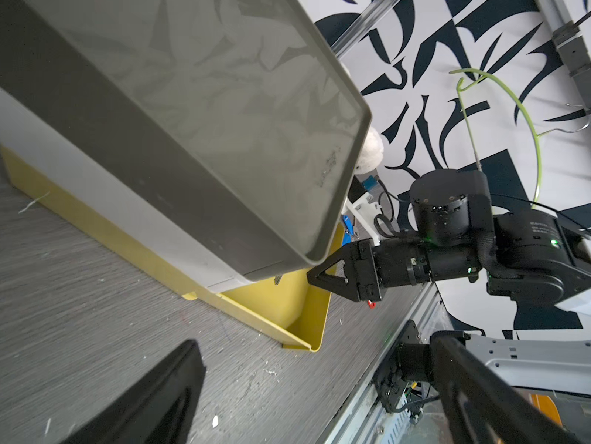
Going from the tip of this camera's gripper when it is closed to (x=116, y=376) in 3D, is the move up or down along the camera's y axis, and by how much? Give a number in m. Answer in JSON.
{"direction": "down", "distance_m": 0.086}

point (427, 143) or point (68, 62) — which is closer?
point (68, 62)

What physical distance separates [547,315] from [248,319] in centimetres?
74.4

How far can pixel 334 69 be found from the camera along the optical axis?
0.795ft

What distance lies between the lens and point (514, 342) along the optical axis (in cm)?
36.7

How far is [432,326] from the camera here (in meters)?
0.660

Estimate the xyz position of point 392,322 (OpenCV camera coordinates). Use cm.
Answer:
(22.5, 21.4, 55.6)

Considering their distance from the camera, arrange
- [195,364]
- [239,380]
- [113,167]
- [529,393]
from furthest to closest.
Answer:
[529,393] > [239,380] > [113,167] > [195,364]

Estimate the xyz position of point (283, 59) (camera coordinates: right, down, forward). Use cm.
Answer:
(-0.9, -12.0, 19.3)

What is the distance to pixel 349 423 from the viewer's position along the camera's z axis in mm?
401

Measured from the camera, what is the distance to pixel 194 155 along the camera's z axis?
0.375ft

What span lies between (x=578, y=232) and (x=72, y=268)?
0.503 meters

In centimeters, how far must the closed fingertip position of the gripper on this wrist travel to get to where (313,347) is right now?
26.6

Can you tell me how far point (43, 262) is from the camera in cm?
23.9

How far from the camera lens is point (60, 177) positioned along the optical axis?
0.183 m

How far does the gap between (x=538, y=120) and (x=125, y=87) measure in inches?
29.46

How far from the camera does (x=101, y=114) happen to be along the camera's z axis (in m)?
0.117

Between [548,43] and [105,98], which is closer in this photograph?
[105,98]

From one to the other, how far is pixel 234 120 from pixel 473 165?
0.687 meters

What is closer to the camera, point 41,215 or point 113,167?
point 113,167

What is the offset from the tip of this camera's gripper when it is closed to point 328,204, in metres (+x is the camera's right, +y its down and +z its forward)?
(0.018, -0.060, 0.087)

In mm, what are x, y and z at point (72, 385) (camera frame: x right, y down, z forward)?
(-187, 129, 230)

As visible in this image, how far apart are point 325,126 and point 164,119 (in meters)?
0.128

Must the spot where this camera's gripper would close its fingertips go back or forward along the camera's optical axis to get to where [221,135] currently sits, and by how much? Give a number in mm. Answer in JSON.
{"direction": "forward", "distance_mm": 42}

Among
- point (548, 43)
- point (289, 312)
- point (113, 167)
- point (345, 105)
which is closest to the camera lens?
point (113, 167)

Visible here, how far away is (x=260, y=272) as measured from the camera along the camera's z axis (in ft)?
0.577
